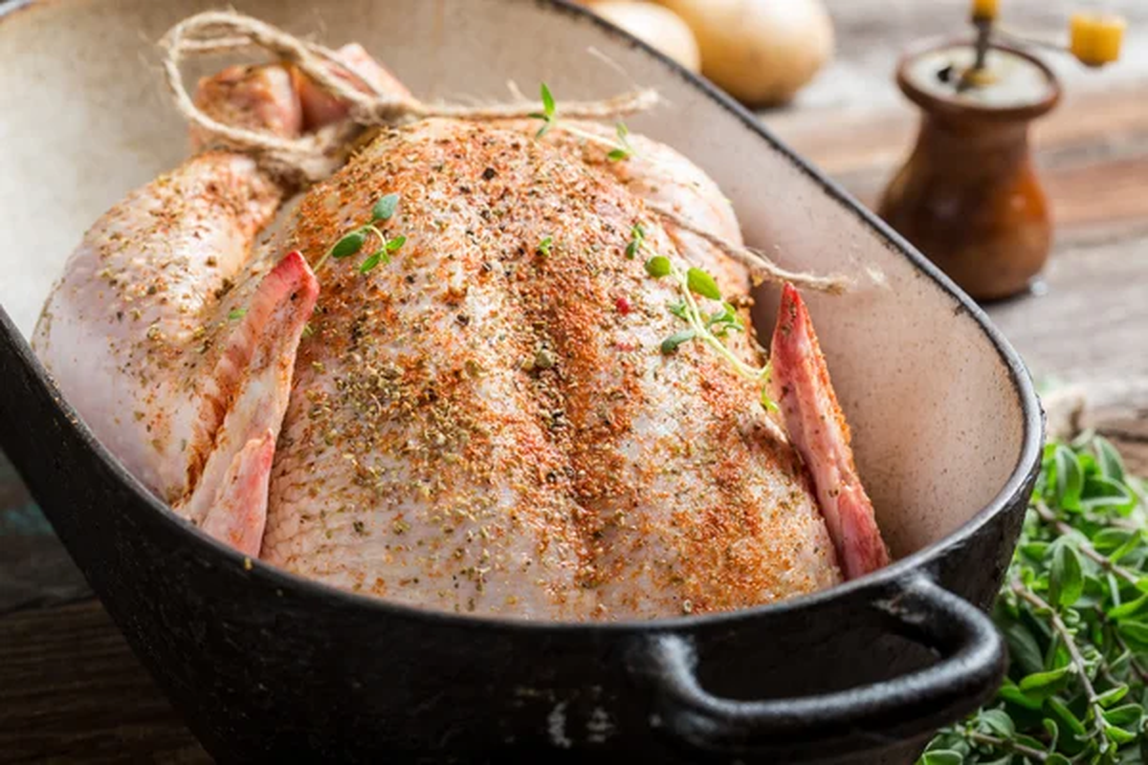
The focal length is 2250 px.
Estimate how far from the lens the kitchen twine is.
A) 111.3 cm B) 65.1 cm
B

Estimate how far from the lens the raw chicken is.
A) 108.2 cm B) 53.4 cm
B

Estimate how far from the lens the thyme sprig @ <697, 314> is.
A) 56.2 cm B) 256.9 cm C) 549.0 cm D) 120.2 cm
A

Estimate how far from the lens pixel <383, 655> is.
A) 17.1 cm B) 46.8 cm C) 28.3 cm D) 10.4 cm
B

